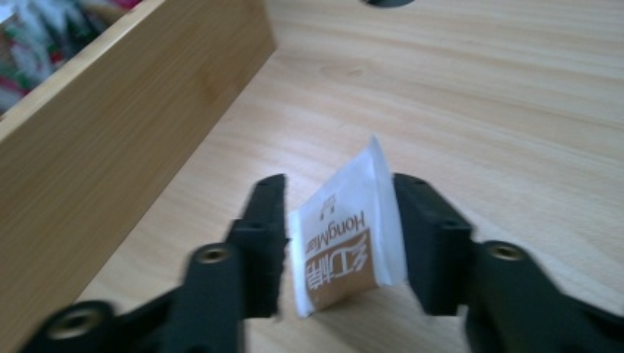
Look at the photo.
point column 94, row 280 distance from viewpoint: 16 centimetres
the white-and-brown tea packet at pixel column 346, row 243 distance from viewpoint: 9 centimetres
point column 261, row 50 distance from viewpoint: 22 centimetres
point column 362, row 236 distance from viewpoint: 8 centimetres
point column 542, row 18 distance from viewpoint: 21 centimetres
